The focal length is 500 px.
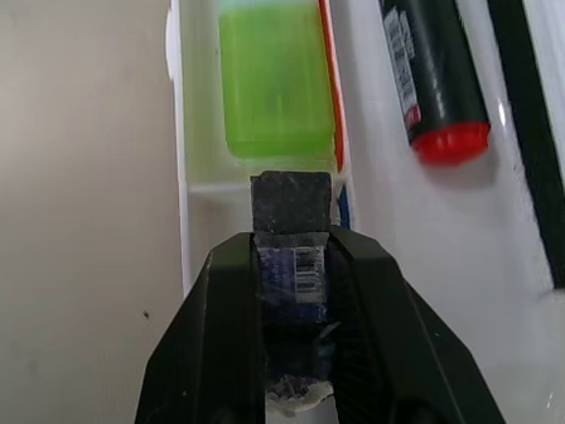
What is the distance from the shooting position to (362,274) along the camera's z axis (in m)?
0.077

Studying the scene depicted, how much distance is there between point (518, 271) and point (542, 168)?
2.5 centimetres

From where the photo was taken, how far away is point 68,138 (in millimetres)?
124

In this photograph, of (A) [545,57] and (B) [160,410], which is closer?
(B) [160,410]

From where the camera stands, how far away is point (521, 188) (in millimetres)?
123

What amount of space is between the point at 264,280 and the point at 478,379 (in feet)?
0.119

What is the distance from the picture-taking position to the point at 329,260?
0.087m

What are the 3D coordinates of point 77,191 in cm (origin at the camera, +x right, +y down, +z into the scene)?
(-5.1, -0.5, 12.0)

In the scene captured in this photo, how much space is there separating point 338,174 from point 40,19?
0.092 m

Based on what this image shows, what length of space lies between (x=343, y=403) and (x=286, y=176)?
4.0 centimetres

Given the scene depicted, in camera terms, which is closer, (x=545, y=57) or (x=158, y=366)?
(x=158, y=366)

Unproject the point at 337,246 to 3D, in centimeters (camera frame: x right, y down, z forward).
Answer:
(0.9, 0.6, 8.7)

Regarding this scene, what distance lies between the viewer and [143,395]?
0.209ft

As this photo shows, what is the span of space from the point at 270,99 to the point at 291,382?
0.062m

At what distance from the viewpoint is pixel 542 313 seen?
0.388 ft

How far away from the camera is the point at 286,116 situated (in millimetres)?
113

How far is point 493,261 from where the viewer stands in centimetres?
12.1

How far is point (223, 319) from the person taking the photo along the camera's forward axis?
6.8 cm

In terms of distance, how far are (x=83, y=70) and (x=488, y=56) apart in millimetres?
104

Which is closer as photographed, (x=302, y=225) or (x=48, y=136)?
(x=302, y=225)

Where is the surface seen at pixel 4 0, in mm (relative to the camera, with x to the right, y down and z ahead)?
(-78, -60, 133)

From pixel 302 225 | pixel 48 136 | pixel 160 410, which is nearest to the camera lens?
pixel 160 410

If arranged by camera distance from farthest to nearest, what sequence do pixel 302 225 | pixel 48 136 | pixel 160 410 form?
1. pixel 48 136
2. pixel 302 225
3. pixel 160 410
